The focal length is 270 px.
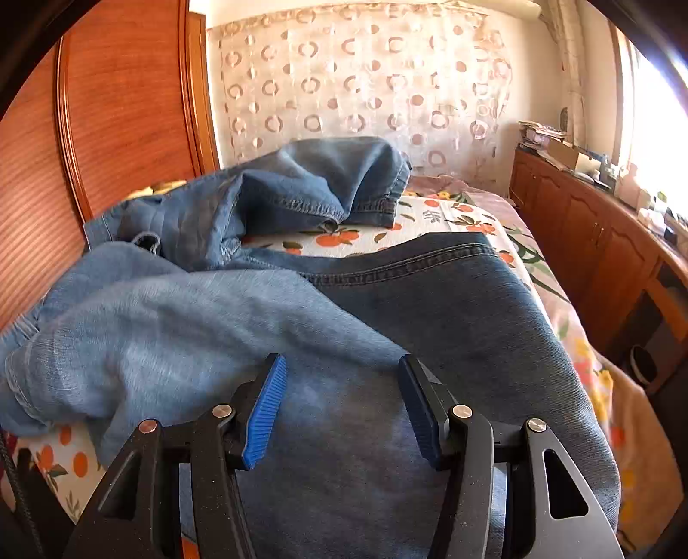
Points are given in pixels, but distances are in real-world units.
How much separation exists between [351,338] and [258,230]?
0.17 meters

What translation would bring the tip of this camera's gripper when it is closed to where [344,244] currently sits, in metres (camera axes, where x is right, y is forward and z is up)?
(0.002, 0.113, 0.081)

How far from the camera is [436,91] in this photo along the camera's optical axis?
4.429 ft

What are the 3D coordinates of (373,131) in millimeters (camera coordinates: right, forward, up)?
(224, 1649, 1148)

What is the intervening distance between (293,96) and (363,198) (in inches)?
73.10

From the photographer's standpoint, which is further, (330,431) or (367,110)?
(367,110)

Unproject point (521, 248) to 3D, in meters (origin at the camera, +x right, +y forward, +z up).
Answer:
(0.595, 0.734, 0.147)

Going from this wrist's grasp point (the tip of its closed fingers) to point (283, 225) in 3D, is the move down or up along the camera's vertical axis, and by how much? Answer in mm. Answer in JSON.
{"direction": "up", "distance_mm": 99}

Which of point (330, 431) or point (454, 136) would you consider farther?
point (454, 136)

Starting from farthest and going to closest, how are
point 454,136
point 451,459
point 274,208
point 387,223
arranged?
point 454,136 → point 387,223 → point 274,208 → point 451,459

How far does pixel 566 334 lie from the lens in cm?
42.4

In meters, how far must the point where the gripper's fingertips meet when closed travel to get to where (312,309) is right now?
0.03

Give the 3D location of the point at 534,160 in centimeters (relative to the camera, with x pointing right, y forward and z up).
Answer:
(126.8, 125.9, 87.0)

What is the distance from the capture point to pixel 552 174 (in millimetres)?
1084

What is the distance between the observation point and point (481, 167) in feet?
5.25

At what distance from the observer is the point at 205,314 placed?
12.9 cm

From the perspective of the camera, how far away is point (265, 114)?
163.2cm

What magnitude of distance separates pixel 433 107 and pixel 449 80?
0.25m

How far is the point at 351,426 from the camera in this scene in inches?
3.96

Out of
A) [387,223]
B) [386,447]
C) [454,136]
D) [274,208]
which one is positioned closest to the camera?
[386,447]

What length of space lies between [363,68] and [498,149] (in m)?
1.11

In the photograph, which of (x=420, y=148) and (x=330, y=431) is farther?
(x=420, y=148)

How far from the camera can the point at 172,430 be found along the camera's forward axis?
0.06m

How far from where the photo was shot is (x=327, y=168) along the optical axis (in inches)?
9.87

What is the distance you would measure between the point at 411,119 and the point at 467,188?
815 millimetres

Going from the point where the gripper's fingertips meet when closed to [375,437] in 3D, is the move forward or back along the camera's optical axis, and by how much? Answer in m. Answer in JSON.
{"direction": "back", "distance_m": 0.033}

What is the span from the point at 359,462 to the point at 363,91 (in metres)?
2.00
